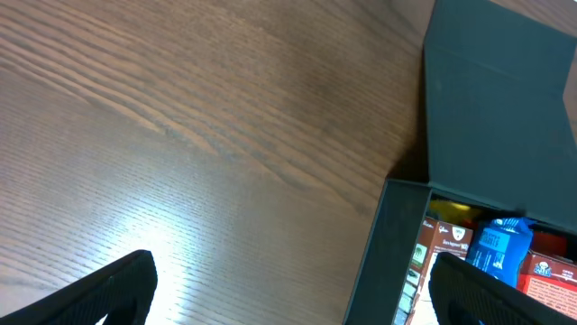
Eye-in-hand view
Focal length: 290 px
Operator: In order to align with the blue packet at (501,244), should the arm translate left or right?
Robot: right
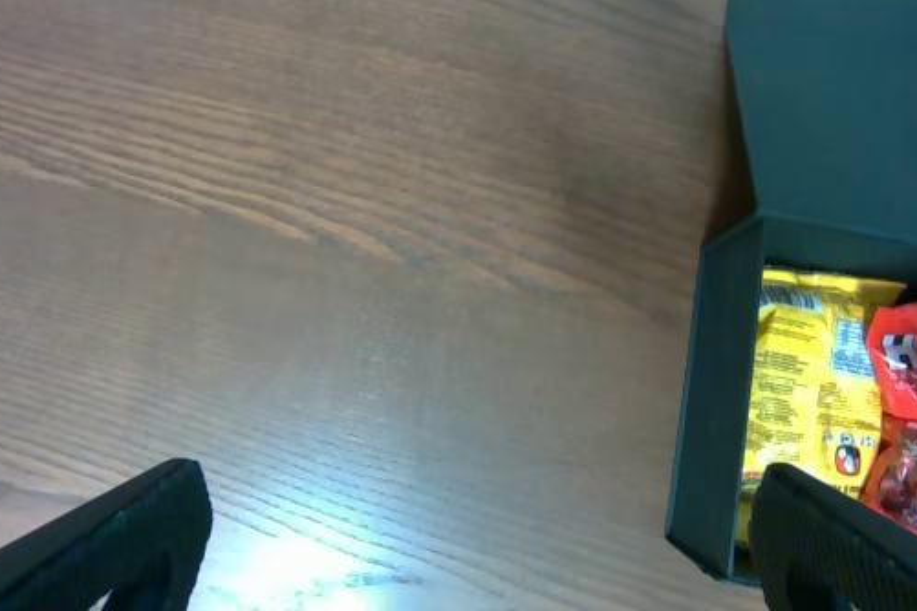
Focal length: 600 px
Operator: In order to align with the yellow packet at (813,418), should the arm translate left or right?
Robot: right
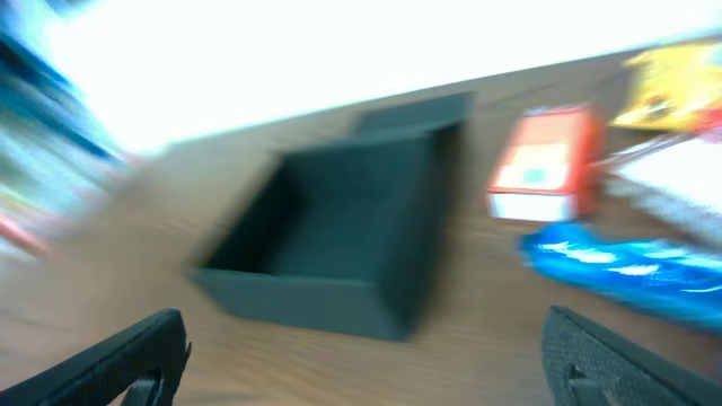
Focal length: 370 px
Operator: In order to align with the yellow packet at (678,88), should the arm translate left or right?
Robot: right
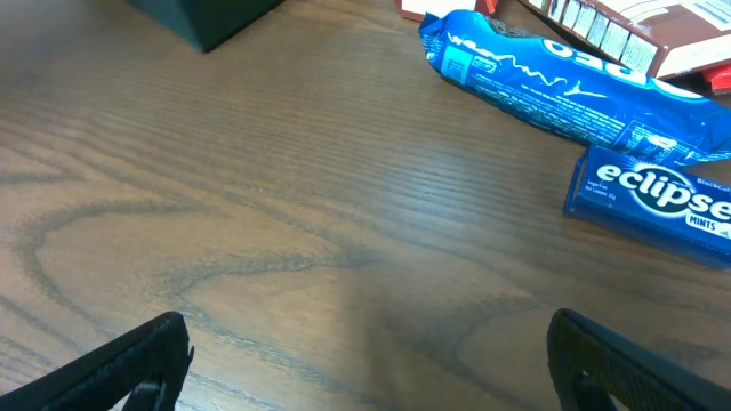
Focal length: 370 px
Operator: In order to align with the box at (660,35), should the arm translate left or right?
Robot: right
